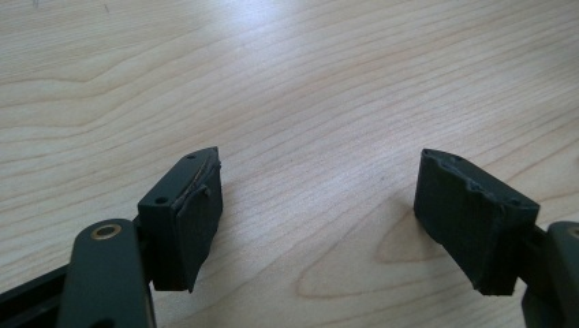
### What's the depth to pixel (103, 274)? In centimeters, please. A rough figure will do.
I'd estimate 5 cm.

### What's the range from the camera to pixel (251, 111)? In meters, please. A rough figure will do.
It's 0.12 m away.

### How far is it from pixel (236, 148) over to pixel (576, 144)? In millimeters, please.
Looks like 134 mm.

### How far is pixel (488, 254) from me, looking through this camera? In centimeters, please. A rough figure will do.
Pixel (488, 254) sits about 6 cm away.

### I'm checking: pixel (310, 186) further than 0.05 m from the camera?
yes

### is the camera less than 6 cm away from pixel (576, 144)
no

